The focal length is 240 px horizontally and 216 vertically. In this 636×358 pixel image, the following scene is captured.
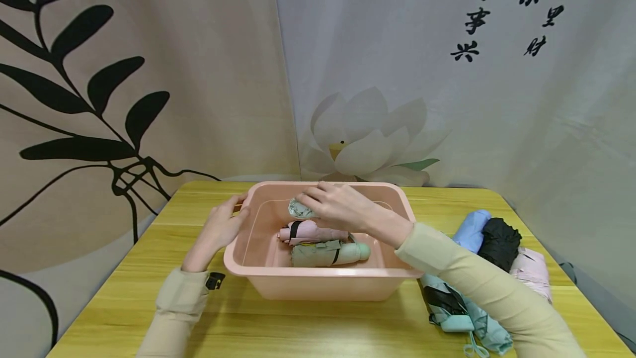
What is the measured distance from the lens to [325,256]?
499mm

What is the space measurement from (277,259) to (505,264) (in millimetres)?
478

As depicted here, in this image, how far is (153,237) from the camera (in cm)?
58.2

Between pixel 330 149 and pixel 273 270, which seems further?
pixel 330 149

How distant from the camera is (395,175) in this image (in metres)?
0.734

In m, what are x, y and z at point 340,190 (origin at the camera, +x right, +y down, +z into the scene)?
(0.026, 0.019, 0.347)

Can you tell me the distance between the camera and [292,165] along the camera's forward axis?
702 millimetres

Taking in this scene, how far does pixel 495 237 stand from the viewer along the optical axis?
532 mm

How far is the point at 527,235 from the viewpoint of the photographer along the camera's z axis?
607 mm

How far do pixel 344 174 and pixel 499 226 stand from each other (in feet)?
1.343

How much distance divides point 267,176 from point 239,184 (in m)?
0.105

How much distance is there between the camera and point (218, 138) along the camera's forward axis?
0.636 m

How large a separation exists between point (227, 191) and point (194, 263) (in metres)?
0.426

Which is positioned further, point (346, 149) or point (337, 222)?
point (346, 149)

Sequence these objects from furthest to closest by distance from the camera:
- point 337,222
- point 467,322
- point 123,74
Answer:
1. point 123,74
2. point 467,322
3. point 337,222

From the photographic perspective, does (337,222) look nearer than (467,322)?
Yes

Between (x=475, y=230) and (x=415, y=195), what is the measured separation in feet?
0.676

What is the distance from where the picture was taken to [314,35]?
45.0 centimetres

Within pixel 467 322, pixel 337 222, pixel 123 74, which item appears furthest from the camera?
pixel 123 74

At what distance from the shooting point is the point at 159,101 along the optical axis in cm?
55.4

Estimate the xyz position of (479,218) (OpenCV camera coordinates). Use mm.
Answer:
(389, 107, 589)

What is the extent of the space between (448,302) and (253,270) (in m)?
0.358

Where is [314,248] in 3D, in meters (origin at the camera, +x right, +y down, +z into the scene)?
(-0.017, 0.162, 0.503)
